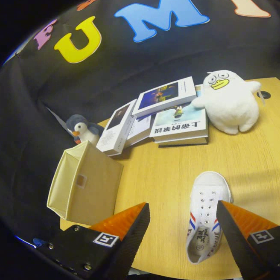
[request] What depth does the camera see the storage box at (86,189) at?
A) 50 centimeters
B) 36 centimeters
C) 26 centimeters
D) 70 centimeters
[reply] B
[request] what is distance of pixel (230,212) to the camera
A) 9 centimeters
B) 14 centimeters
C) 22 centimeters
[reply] A
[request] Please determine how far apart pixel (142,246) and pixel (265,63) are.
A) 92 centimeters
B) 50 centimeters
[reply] A
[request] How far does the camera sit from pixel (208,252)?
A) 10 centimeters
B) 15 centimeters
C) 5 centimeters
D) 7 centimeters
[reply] B
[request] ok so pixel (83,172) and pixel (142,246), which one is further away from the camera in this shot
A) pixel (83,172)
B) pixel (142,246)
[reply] A
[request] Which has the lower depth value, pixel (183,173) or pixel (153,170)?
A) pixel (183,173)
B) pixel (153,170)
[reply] A
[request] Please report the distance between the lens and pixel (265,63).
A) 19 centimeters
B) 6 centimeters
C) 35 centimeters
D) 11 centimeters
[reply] C
